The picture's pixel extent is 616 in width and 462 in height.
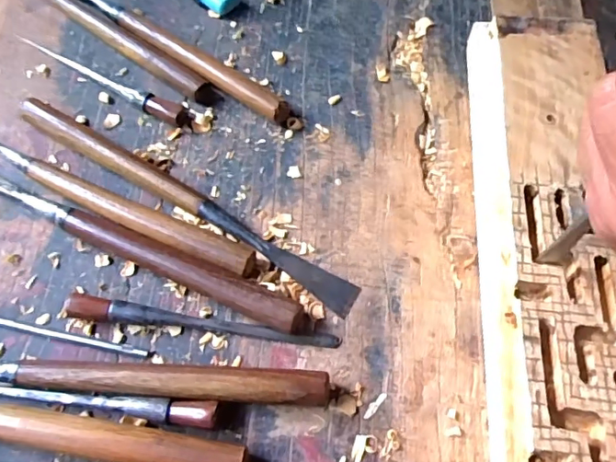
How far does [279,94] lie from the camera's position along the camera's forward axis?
0.38m

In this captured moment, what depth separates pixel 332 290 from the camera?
0.31 meters

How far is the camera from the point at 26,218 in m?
0.33

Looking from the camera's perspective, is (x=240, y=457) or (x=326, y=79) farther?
(x=326, y=79)

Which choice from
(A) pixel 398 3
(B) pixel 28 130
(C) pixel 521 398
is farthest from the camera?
(A) pixel 398 3

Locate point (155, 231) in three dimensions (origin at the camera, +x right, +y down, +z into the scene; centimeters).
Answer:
(-9.0, 0.0, 31.4)

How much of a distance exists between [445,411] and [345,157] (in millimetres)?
167

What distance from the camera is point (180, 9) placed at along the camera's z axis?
16.53 inches

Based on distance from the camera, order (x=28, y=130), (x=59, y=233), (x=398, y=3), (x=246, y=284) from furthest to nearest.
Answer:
(x=398, y=3)
(x=28, y=130)
(x=59, y=233)
(x=246, y=284)

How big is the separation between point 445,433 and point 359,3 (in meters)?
0.32

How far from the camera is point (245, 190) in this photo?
34.3 centimetres

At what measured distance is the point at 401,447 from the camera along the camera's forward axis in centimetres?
26.9

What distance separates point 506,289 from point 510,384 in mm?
50

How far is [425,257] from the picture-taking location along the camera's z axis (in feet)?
1.04

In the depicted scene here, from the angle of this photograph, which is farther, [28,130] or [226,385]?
[28,130]

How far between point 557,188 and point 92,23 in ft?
1.12

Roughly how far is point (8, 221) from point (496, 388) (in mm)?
302

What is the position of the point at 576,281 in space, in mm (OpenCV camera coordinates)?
(142, 26, 281)

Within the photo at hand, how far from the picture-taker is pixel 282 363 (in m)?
0.29

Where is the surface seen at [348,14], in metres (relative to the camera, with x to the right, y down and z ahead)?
(0.032, -0.168, 0.414)

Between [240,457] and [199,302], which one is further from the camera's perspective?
[199,302]

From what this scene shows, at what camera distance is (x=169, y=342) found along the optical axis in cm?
29.8

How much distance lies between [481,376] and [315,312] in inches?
3.76
